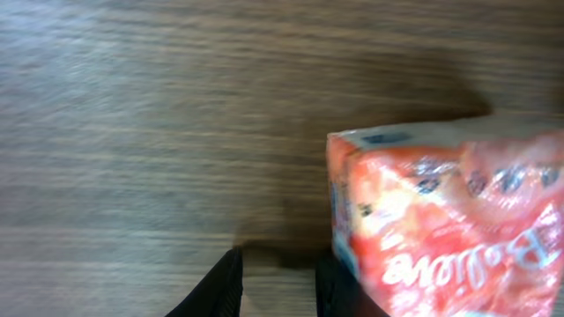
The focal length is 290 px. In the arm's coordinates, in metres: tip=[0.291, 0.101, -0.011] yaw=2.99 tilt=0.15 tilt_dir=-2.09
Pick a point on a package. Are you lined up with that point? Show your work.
Package: at (447, 187)
Spot straight below the gripper: (278, 259)
Error right in the image ≈ 0.036 m
Error up in the image ≈ 0.037 m
Image right, in the arm's axes = (cos(yaw), sin(yaw)) = (cos(2.99), sin(2.99)) = (-0.989, 0.151)
Image up, in the arm's axes = (-sin(yaw), cos(yaw)) = (-0.151, -0.989)
Move = error right · image right + error up · image up = 0.036 · (-0.989, 0.151) + 0.037 · (-0.151, -0.989) = (-0.041, -0.031) m
Goal = tip + move = (0.291, 0.101) + (-0.041, -0.031) = (0.250, 0.070) m
Distance to move = √((-0.041)² + (-0.031)²) = 0.051 m
Lined up (within 0.02 m)? 0.051 ≥ 0.02, so no
